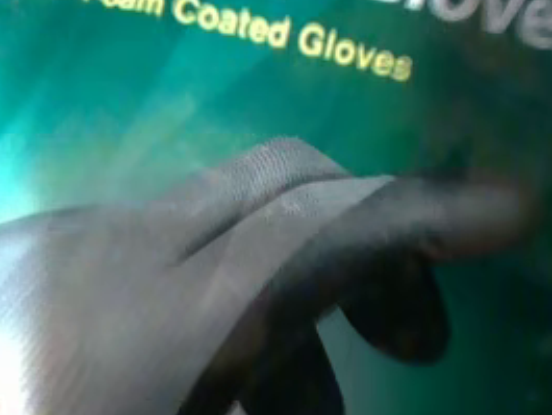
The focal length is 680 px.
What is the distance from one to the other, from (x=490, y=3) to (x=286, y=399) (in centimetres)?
7.5

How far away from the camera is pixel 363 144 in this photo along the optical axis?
0.114 meters

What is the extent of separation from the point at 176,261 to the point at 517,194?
58 millimetres

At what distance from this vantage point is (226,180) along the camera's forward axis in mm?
115

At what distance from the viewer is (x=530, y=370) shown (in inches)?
4.52

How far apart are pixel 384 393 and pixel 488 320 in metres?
0.022

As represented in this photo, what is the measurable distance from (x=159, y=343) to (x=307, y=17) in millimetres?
58

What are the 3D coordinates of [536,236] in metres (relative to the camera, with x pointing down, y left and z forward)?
(0.005, -0.045, 0.112)

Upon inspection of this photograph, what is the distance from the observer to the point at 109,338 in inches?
4.46

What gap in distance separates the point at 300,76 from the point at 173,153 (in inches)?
0.98

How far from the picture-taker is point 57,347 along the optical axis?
0.376 feet

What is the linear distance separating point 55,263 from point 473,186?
0.231ft

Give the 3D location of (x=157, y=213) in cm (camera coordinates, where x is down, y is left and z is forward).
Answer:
(0.1, 1.9, 11.7)

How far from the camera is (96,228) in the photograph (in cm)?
11.9

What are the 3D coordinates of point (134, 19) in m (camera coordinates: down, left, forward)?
(-0.030, 0.022, 0.116)

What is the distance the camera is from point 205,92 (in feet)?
0.384

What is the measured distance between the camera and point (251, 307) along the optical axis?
0.367 ft

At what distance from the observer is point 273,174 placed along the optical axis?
0.374 feet
